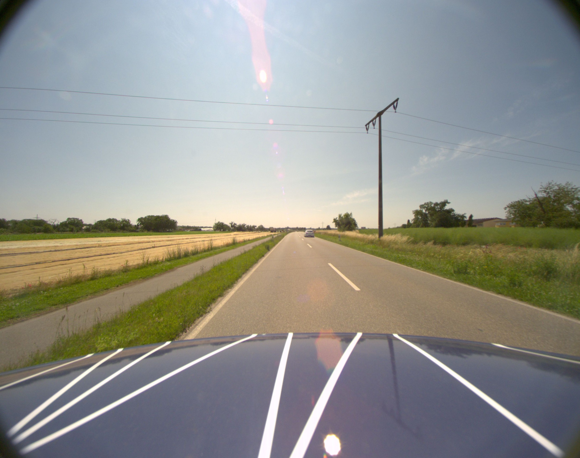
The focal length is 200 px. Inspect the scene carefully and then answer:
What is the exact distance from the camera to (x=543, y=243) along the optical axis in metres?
15.4

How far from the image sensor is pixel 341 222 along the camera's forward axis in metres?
63.7

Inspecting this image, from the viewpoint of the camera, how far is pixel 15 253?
72.3ft

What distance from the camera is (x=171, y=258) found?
12984mm

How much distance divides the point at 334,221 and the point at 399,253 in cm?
4562

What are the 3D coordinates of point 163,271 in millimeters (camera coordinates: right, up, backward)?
(-6517, -2026, -10368)

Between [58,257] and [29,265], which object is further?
[58,257]

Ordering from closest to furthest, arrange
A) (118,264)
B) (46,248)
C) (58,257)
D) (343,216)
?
(118,264), (58,257), (46,248), (343,216)

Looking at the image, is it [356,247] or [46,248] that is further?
[46,248]

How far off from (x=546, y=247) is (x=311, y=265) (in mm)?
19002

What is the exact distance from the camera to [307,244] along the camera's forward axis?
68.6 feet

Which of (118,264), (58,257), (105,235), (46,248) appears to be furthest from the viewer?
(105,235)

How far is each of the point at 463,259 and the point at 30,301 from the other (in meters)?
15.2

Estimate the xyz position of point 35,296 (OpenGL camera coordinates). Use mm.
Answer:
(-7835, -2010, -6247)

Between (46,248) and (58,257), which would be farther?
(46,248)

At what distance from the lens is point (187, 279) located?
8.92 m

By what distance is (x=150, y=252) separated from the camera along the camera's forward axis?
20.7 m

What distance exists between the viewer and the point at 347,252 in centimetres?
1444

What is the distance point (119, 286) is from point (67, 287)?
1.56m

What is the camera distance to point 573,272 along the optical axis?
17.2 feet

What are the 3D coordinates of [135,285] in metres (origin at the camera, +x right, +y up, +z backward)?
(-6.19, -2.15, -8.08)

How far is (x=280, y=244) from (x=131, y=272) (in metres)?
14.0

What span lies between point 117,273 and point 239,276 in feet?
21.8
